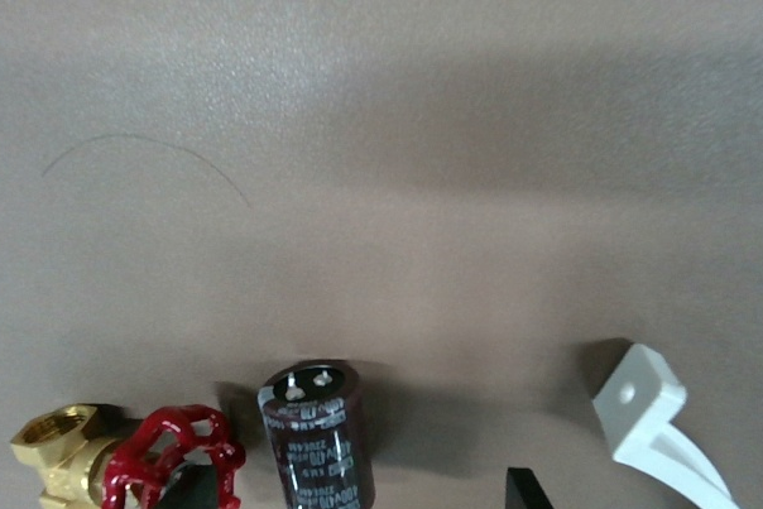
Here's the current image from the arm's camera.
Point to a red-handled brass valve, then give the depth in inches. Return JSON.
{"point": [129, 462], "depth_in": 5.3}

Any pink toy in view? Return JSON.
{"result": false}

